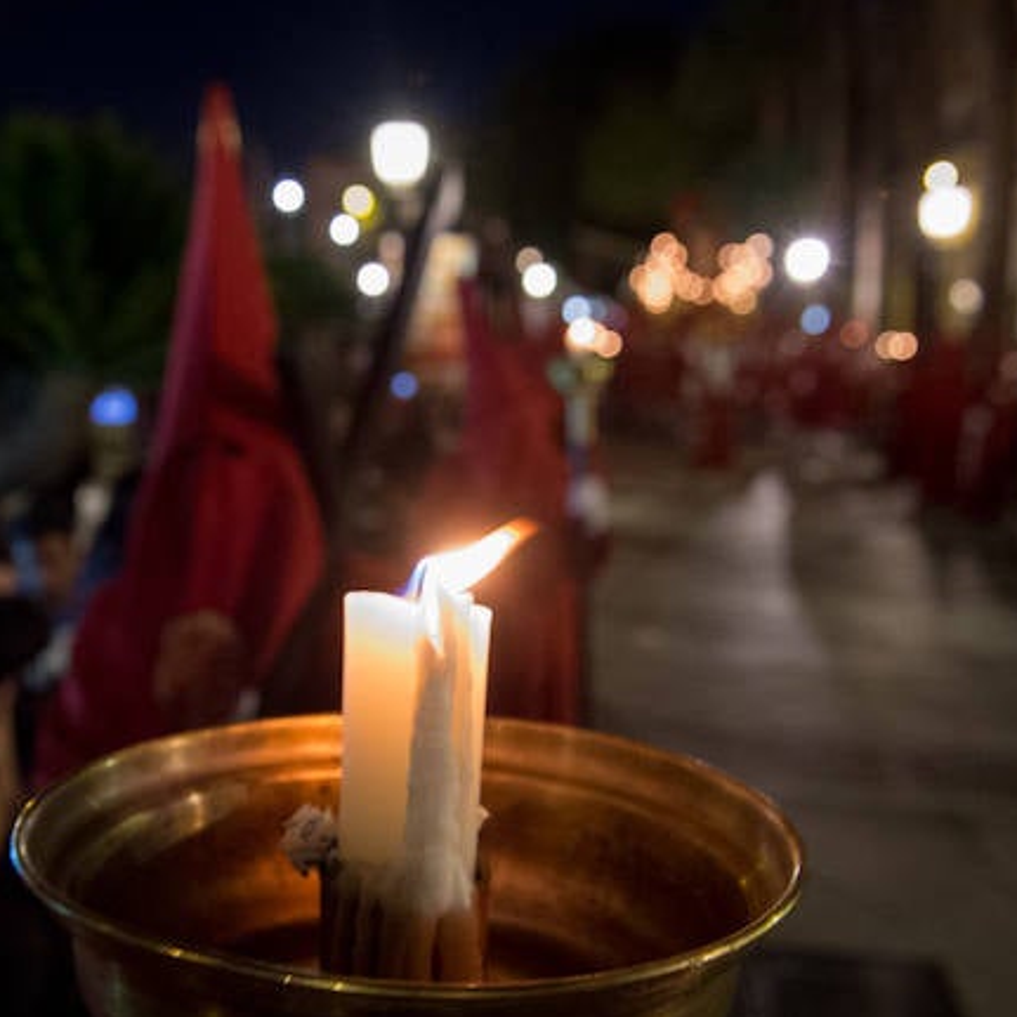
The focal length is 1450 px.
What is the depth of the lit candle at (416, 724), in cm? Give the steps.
Edge pixels: (442, 550), (393, 978)
Real span ≈ 20.3 cm
Apparent span = √((442 − 393)² + (978 − 550)²) = 431 px
Distance = focal length × real span ÷ apparent span = 1450 × 20.3 ÷ 431 = 68.3 cm
